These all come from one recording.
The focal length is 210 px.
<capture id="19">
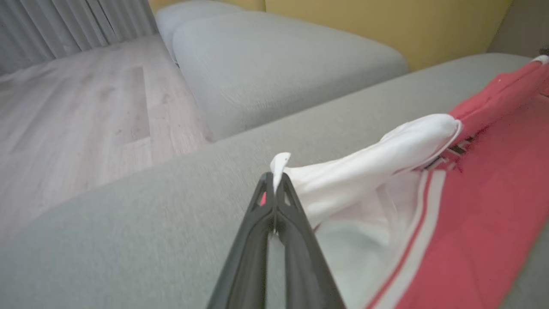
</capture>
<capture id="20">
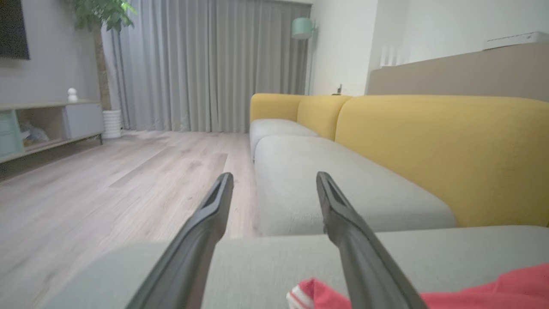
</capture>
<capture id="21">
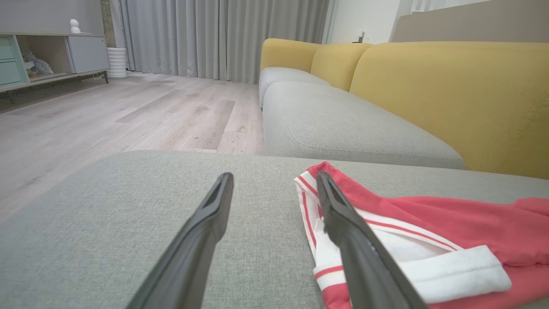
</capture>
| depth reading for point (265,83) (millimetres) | 1698 |
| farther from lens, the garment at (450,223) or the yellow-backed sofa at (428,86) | yellow-backed sofa |
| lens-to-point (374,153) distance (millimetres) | 550 |
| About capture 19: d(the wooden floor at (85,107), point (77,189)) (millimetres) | 827 |
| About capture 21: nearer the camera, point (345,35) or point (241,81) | point (345,35) |
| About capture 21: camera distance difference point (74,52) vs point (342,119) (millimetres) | 1100 |
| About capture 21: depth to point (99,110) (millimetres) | 1519 |
